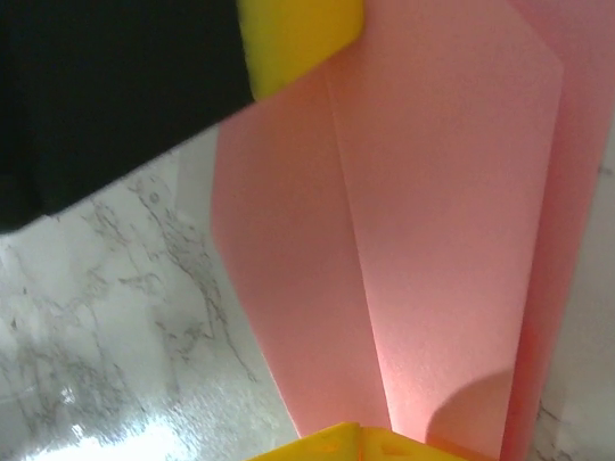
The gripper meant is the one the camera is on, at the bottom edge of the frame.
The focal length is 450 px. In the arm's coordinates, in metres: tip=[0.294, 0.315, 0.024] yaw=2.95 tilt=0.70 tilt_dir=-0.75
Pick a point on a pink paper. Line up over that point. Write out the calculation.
Pink paper: pixel (588, 31)
Where the gripper would land: (389, 429)
Offset right in the picture: about 0.039 m
Offset up in the picture: about 0.077 m
Picture right, in the arm's axes = (cos(yaw), sin(yaw)) = (cos(2.95), sin(2.95)) = (-0.982, 0.190)
Picture up, in the arm's axes = (-sin(yaw), cos(yaw)) = (-0.190, -0.982)
Move = offset right * picture right + offset up * picture up = 0.039 * (-0.982, 0.190) + 0.077 * (-0.190, -0.982) = (-0.053, -0.068) m
Target = tip + move = (0.294, 0.315) + (-0.053, -0.068) = (0.241, 0.247) m
Distance to move = sqrt((-0.053)^2 + (-0.068)^2) = 0.086 m
Lined up before moving (within 0.02 m)? 0.086 >= 0.02, so no
